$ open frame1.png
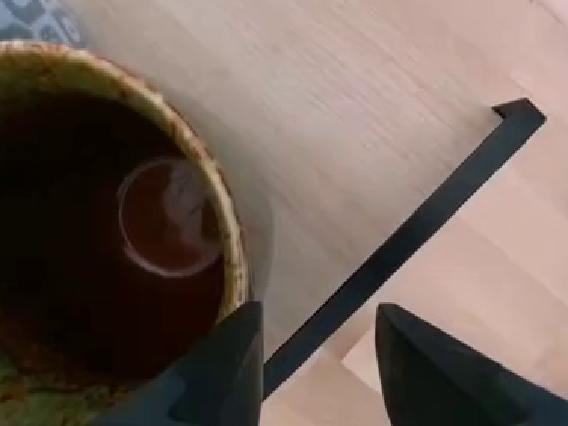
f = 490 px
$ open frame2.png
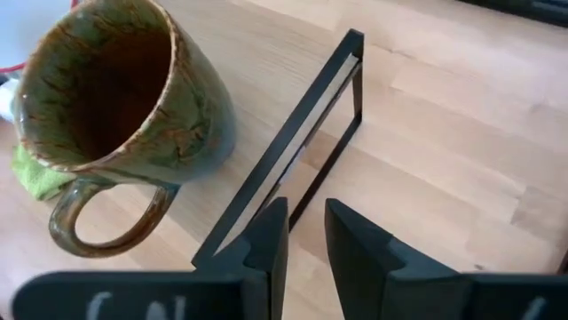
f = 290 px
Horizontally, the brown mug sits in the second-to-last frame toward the left.
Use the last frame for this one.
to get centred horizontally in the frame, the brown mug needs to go right.
